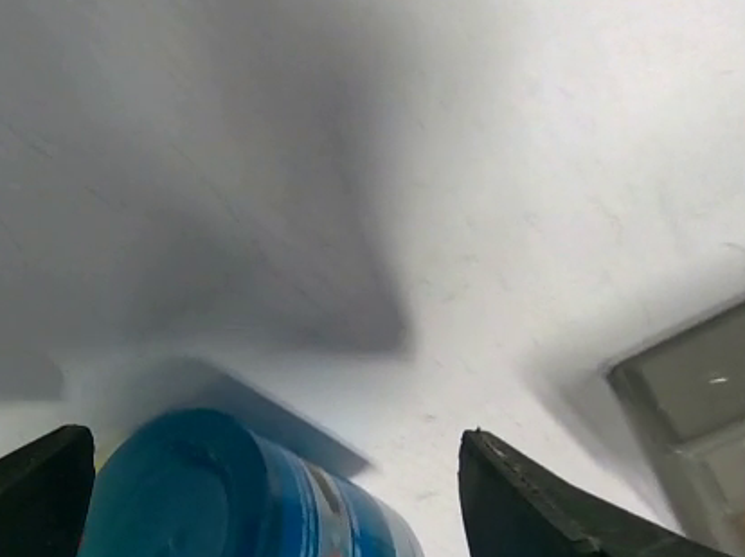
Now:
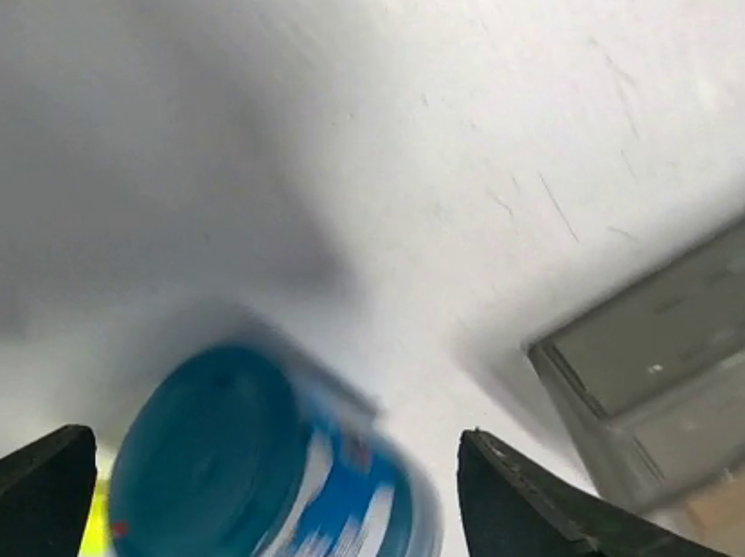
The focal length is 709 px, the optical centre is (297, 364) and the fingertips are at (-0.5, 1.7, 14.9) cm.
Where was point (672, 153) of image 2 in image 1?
out of view
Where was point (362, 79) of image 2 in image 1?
[464, 61]
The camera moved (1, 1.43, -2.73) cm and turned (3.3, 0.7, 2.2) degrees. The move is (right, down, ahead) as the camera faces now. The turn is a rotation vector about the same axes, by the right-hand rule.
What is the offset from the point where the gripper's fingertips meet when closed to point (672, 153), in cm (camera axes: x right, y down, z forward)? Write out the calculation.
In image 1: out of view, so can't triangulate
Depth ≈ 17.0 cm
Right of the camera = (x - centre x) × depth / focal length = (672 - 297) × 17.0 / 709 = 9.0 cm
Down from the camera = (y - centre y) × depth / focal length = (153 - 364) × 17.0 / 709 = -5.1 cm
From the fingertips = (right, down, depth) - fingertips = (9.0, -5.1, 17.0) - (-0.5, 1.7, 14.9) = (9.5, -6.8, 2.1) cm
Between the fingers? no
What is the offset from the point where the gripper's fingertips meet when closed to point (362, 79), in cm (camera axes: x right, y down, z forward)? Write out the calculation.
In image 1: (464, 61)
Lens distortion: small
Without the rotation = (464, 61) rotated by (-3.3, -0.7, -2.2) degrees = (441, 103)
Shift in x = 441 - 362 = 79 px
Pixels from centre = 441 - 297 = 144 px
Depth = (focal length × move right - pixels from centre × move ahead) / shift = (709 × 1 - 144 × (-2.73)) / 79 = (709 - (-393.12)) / 79 = 1102.12 / 79 = 14.0 cm
Right of the camera = (x - centre x) × depth / focal length = (362 - 297) × 14.0 / 709 = 1.3 cm
Down from the camera = (y - centre y) × depth / focal length = (79 - 364) × 14.0 / 709 = -5.6 cm
From the fingertips = (right, down, depth) - fingertips = (1.3, -5.6, 14.0) - (-0.5, 1.7, 14.9) = (1.8, -7.3, -0.9) cm
Between the fingers? no
